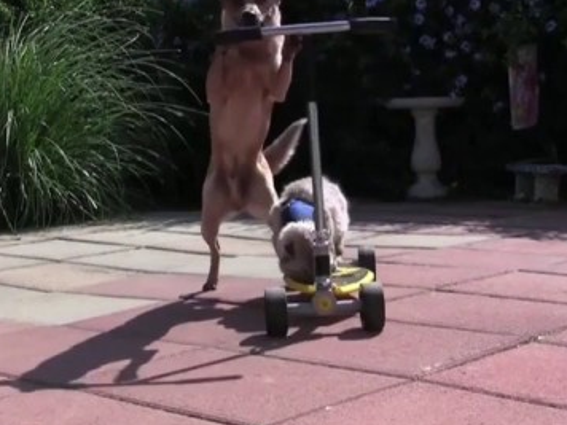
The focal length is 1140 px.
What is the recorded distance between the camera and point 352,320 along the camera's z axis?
528cm

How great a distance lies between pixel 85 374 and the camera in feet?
14.9

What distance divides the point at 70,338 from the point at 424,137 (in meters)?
6.01

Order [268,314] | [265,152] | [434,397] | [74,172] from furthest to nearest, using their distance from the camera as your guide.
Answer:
[74,172] > [265,152] > [268,314] > [434,397]

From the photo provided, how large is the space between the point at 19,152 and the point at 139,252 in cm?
212

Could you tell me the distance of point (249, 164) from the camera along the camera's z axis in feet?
18.6

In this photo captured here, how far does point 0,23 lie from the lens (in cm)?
1196

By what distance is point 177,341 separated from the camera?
507 centimetres

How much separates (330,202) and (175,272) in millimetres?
1573

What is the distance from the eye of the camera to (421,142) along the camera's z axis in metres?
10.7

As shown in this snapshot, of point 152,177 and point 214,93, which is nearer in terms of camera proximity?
point 214,93

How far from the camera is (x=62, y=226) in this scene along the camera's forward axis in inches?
375

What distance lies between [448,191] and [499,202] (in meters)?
0.78

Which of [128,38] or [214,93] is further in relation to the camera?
[128,38]

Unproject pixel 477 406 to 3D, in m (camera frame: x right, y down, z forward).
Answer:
(0.66, 0.66, 3.90)

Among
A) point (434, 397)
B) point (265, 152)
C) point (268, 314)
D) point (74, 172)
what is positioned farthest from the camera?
point (74, 172)

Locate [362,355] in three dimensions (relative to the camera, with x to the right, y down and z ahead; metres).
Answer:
(0.32, 0.58, 4.63)

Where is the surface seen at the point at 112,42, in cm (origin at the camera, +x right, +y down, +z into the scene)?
(-163, -162, 1080)

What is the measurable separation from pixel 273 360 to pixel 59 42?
20.9 ft

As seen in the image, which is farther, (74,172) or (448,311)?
(74,172)

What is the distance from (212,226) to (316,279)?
0.99 m

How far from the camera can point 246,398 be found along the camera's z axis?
410 centimetres

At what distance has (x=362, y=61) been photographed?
10.6 m
